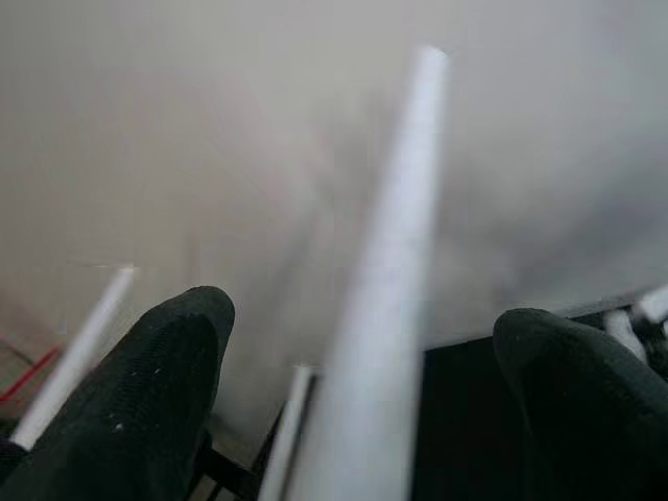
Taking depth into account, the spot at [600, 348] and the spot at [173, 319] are 0.076 m apart.
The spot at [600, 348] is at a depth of 0.074 m.
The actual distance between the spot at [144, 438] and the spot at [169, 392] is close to 0.008 m.
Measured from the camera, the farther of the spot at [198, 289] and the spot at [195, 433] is the spot at [198, 289].
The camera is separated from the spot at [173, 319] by 0.078 m.
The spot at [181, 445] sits 0.068 m from the camera.
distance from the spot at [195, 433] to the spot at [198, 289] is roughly 0.035 m
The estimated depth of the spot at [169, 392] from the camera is 0.067 m.
